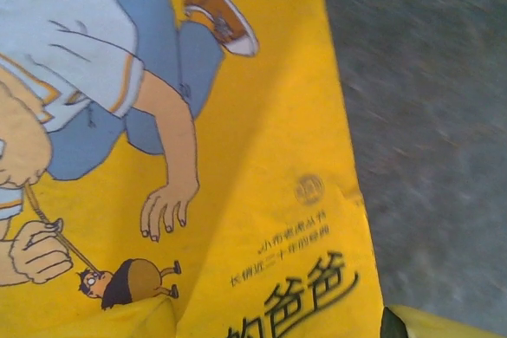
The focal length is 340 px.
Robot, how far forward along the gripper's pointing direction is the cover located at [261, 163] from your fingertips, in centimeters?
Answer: 2.8 centimeters
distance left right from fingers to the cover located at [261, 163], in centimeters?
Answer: left by 0.5 centimeters
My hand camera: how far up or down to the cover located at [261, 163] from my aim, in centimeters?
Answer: up by 3.7 centimeters
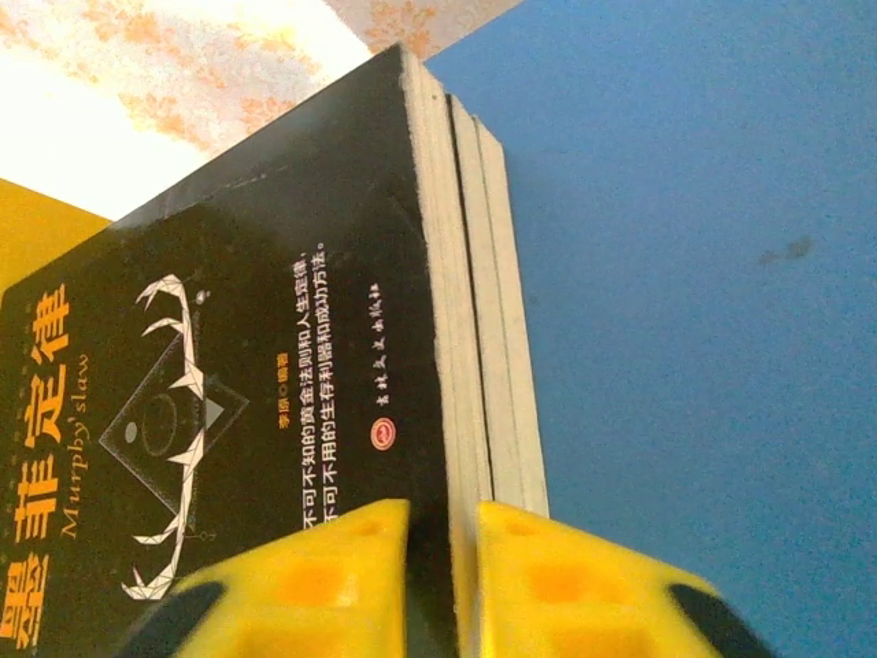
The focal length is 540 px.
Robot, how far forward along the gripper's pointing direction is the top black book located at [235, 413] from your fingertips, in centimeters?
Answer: 3.6 centimeters
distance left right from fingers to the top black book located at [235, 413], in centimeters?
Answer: left by 5.0 centimeters
